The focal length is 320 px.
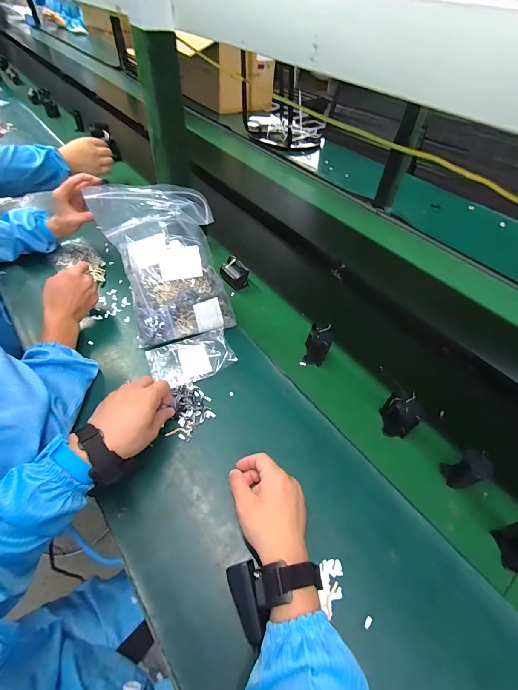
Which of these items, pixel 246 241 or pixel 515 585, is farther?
pixel 246 241

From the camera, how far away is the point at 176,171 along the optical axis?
1.622ft

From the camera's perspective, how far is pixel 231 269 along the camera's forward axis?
0.698 meters

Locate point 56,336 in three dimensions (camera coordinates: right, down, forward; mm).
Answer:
(-337, -15, 528)

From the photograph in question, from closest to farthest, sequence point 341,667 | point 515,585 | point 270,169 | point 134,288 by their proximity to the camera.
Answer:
point 341,667
point 515,585
point 134,288
point 270,169

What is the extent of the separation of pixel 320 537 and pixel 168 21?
661 mm

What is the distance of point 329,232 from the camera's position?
1.311 metres

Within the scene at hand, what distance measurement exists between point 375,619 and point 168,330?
493 millimetres

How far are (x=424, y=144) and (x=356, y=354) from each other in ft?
2.800

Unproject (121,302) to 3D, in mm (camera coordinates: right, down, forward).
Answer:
(-283, -87, 651)

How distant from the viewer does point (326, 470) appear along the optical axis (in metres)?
0.452

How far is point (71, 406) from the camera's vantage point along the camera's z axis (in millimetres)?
477

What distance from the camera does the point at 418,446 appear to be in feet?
1.627

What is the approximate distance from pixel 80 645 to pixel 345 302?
0.743m

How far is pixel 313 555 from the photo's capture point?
0.396 metres

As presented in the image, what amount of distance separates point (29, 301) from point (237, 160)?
41.03 inches

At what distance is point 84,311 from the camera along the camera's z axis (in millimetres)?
579

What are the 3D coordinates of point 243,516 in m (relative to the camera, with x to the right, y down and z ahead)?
(-0.019, 0.201, 0.370)

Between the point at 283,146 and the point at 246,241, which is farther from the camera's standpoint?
the point at 283,146

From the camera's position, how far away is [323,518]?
420mm

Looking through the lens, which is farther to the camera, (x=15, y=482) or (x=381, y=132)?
(x=381, y=132)

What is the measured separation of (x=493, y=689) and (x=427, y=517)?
162 mm

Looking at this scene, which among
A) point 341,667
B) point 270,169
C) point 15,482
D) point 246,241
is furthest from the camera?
point 270,169
